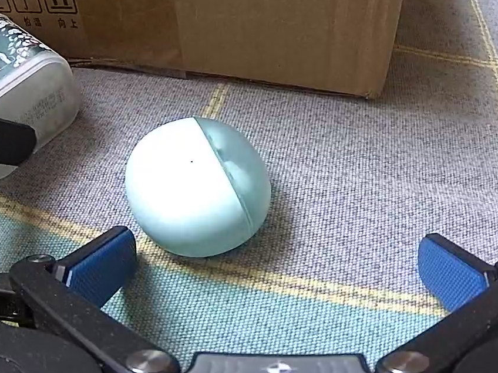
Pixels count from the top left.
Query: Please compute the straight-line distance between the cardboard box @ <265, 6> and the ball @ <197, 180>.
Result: 3.2 inches
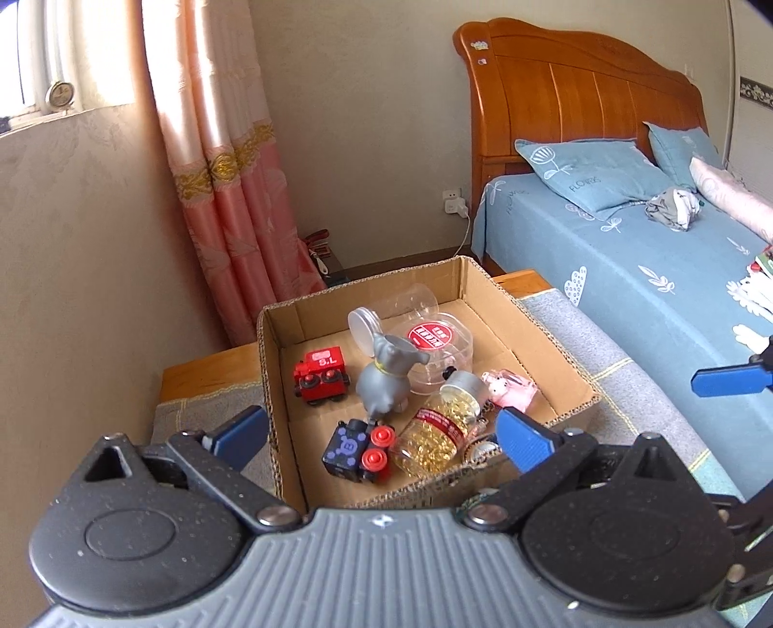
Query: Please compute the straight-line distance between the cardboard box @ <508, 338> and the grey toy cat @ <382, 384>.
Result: 6.2 inches
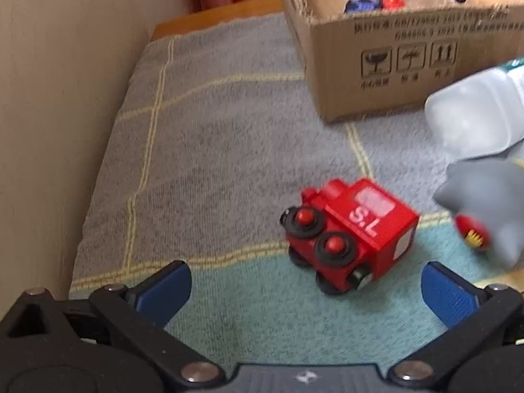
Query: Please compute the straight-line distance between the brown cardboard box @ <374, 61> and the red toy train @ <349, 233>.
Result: 4.4 inches
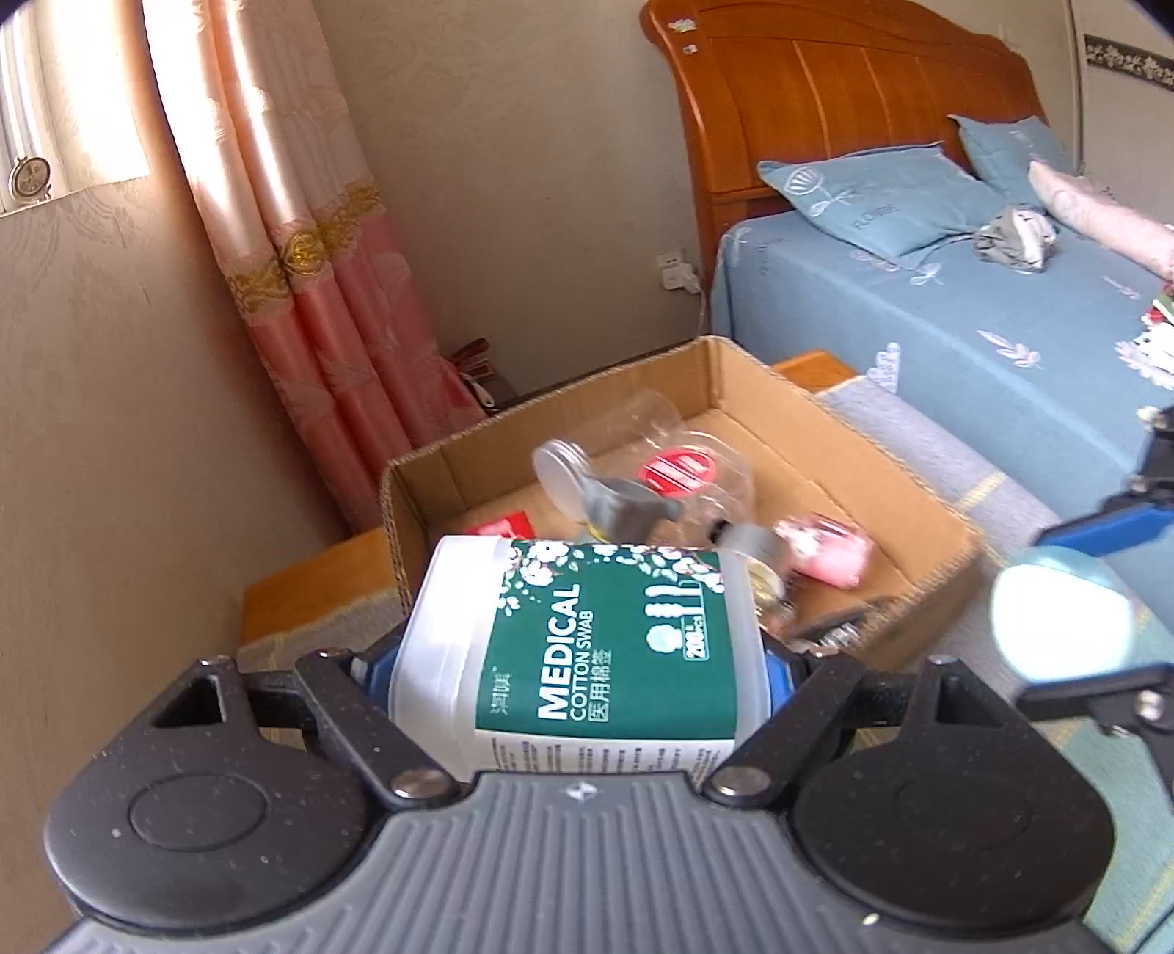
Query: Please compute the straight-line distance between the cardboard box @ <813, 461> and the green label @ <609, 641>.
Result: 9.9 inches
